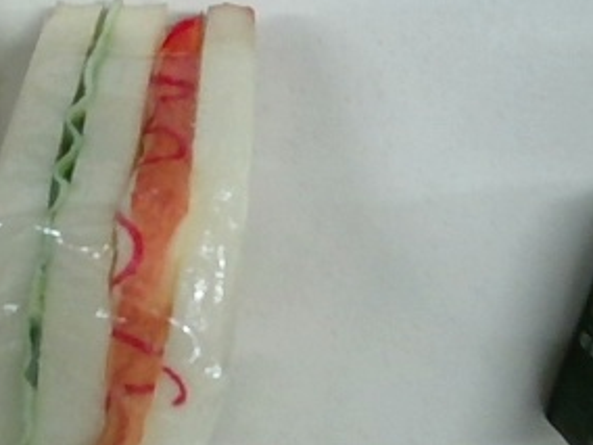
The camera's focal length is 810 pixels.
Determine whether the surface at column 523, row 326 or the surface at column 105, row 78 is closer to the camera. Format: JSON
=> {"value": "surface at column 105, row 78"}
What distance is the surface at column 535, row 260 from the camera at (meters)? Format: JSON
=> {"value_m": 0.230}
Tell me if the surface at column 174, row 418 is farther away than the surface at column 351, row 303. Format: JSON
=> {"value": false}
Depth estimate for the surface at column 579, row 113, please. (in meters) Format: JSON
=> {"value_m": 0.220}
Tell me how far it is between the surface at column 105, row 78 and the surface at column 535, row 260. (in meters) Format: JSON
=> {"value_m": 0.136}
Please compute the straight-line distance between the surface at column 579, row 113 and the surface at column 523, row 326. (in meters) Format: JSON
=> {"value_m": 0.060}
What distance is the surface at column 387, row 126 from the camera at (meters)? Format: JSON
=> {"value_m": 0.212}
